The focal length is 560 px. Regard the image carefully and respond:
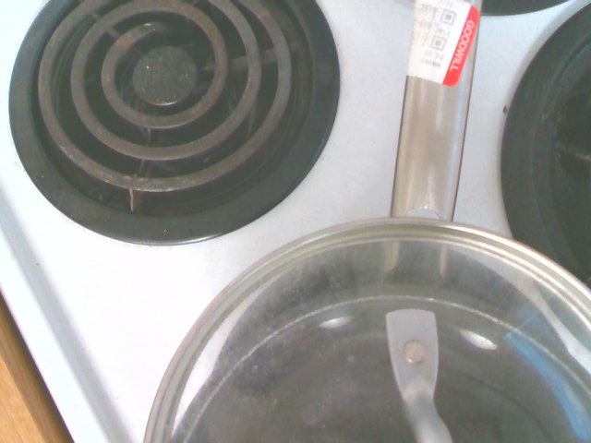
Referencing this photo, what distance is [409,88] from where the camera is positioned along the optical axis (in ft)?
0.714

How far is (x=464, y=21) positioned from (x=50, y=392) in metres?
0.264

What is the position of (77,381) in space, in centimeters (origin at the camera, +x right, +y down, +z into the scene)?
(-11.4, 8.6, 29.3)

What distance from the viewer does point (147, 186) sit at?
11.92 inches

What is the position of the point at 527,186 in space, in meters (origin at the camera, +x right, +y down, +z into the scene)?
(0.122, -0.016, 0.298)

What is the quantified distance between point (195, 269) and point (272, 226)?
0.159 ft

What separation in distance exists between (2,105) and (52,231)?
0.267 ft

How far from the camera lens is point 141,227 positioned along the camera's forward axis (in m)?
0.308

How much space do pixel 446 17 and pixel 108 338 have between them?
227 mm

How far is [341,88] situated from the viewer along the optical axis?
1.061ft

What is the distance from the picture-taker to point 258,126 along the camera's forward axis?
31.3 cm

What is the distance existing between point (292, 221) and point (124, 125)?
0.359 ft

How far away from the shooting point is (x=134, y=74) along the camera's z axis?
0.320 meters

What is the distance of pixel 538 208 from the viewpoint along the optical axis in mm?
295

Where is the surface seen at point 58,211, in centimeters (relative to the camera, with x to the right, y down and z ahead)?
(-13.3, -0.2, 31.5)

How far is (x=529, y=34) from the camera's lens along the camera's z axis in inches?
12.78

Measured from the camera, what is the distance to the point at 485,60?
323 mm

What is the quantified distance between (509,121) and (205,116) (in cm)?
16.8
